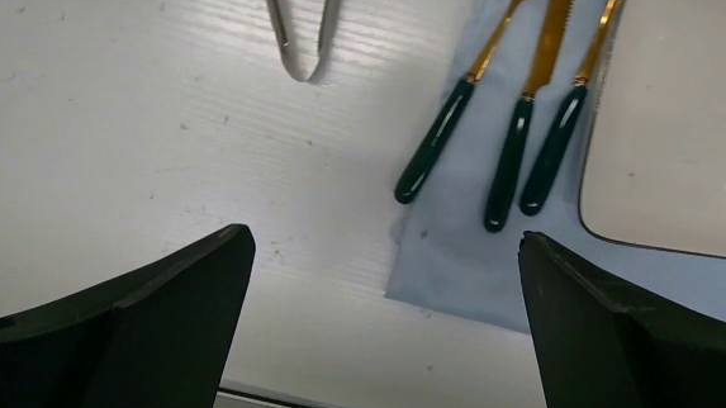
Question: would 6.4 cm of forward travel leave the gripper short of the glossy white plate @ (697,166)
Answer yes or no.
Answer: yes

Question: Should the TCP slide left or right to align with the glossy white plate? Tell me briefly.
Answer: It's right for the glossy white plate.

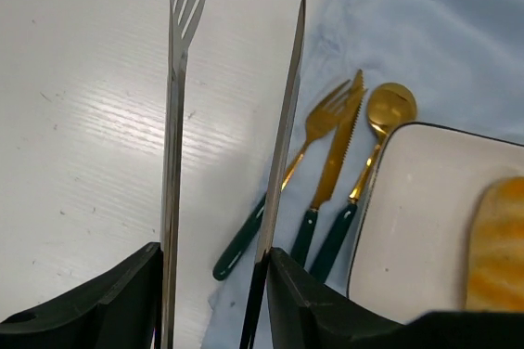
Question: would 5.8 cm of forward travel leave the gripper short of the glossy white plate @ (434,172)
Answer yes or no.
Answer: yes

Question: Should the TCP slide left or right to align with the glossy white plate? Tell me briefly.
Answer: It's right for the glossy white plate.

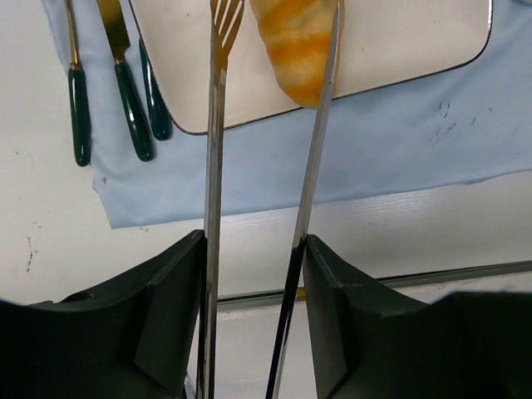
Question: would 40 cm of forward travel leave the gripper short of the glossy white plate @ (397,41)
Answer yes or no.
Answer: no

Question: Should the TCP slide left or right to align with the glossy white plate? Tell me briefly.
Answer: It's right for the glossy white plate.

